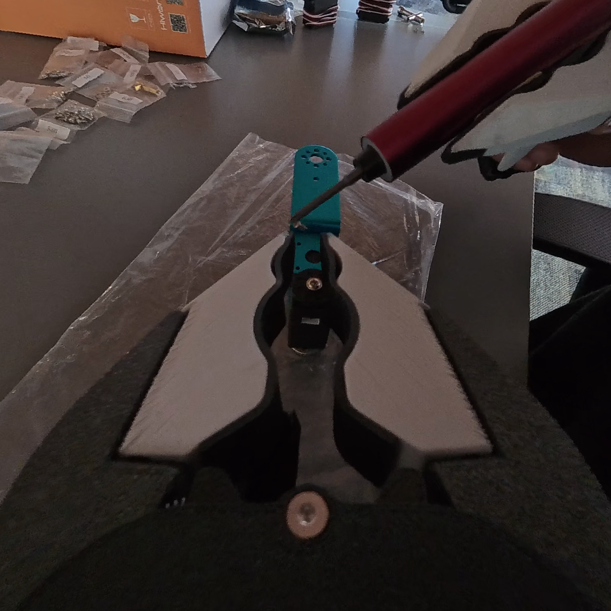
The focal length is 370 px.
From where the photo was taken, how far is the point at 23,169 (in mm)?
261

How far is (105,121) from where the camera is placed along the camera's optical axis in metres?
0.30

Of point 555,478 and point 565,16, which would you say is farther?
point 565,16

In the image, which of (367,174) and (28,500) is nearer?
(28,500)

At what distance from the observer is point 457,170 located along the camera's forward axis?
30.8 centimetres

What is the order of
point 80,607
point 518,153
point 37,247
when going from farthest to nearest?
point 37,247
point 518,153
point 80,607

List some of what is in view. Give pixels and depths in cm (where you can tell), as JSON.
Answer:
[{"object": "black servo", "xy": [305, 323], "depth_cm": 17.4}, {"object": "teal bracket", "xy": [311, 193]}]

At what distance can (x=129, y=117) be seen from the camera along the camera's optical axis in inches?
12.05

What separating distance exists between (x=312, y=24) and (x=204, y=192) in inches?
13.36

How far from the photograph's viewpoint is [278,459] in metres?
0.17

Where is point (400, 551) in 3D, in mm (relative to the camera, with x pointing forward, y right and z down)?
(51, 12, 31)

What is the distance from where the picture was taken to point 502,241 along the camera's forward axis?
10.42 inches

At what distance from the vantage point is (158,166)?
0.914 ft

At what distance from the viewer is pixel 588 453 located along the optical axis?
7.30 inches

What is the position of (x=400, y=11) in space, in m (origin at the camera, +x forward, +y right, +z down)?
(0.495, 0.138, -0.427)

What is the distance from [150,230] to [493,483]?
0.782 feet

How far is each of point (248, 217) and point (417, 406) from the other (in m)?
0.21

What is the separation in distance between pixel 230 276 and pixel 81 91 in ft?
1.12
